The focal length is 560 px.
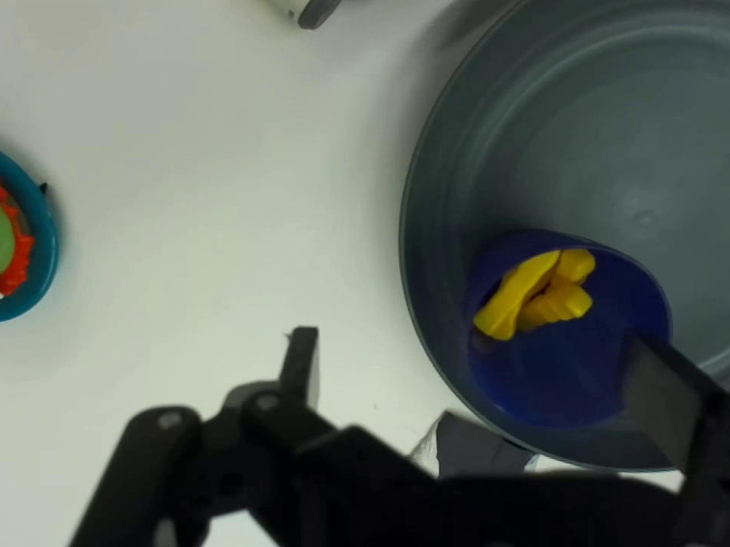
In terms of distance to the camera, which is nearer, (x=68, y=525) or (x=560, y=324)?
(x=560, y=324)

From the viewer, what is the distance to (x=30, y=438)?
1.062 feet

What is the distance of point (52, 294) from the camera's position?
11.69 inches

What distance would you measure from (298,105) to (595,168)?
148 millimetres

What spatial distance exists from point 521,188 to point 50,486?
1.055ft

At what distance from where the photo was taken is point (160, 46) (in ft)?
0.858

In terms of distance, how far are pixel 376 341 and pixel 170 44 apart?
181mm

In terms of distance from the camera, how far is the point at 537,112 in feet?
0.864

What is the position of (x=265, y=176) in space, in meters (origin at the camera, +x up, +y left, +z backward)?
(0.049, 0.050, -0.279)

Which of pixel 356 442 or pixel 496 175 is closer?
pixel 356 442

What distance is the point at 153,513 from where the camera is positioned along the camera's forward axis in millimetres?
85

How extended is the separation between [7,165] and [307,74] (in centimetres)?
15.1

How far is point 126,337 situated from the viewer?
0.305 m

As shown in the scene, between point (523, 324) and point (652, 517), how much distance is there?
0.600ft

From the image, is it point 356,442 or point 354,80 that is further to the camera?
point 354,80

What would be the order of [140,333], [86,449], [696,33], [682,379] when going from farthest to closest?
[86,449], [140,333], [696,33], [682,379]

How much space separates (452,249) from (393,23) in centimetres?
11.0

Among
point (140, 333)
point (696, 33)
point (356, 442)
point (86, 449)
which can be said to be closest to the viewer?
point (356, 442)

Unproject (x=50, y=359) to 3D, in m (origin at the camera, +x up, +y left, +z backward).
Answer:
(-0.048, 0.175, -0.308)

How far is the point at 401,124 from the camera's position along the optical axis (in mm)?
272

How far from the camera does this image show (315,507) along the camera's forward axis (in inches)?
3.78

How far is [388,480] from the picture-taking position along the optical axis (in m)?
0.086

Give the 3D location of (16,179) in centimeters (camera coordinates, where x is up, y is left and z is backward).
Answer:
(4.6, 16.9, -26.9)
